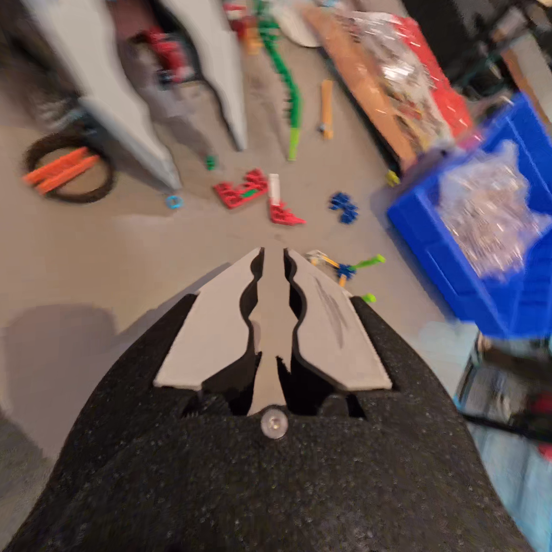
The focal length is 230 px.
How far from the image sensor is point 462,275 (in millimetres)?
257

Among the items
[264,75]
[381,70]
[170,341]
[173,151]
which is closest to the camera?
[170,341]

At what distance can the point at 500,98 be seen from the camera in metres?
2.093

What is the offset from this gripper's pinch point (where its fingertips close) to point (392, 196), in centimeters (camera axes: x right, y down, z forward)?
(15.6, -9.2, 15.7)

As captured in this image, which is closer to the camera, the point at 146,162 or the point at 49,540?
the point at 49,540

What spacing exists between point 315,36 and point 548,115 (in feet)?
5.045

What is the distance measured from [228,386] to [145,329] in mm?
110

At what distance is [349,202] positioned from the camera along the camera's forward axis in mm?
263

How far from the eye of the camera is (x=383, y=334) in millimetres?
79

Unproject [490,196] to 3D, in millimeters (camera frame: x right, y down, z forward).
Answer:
(290, -108, 313)

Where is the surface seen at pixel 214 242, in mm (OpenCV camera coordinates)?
(-49, -27, 185)

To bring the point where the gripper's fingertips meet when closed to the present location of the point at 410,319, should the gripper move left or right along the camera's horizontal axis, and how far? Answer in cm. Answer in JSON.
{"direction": "right", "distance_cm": 15.7}

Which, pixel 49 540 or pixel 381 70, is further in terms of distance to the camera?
pixel 381 70

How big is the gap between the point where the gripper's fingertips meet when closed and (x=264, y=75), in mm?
223

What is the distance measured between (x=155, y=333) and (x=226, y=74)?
15.7 centimetres

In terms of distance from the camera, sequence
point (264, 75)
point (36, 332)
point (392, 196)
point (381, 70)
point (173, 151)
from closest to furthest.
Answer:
point (36, 332)
point (173, 151)
point (264, 75)
point (392, 196)
point (381, 70)

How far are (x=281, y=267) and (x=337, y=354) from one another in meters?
0.141

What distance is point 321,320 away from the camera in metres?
0.084

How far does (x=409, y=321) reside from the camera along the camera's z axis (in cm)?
27.0

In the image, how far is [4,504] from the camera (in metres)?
0.110

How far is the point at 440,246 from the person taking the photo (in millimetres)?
254

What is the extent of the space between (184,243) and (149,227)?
1.00 inches

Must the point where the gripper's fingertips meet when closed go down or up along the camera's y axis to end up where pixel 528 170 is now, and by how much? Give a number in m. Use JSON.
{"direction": "up", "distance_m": 0.154}

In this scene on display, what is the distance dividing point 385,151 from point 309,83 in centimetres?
13.3

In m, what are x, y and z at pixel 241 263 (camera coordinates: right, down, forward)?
(-0.018, -0.006, 0.117)

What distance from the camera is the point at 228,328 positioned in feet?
0.263

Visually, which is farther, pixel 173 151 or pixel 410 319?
pixel 410 319
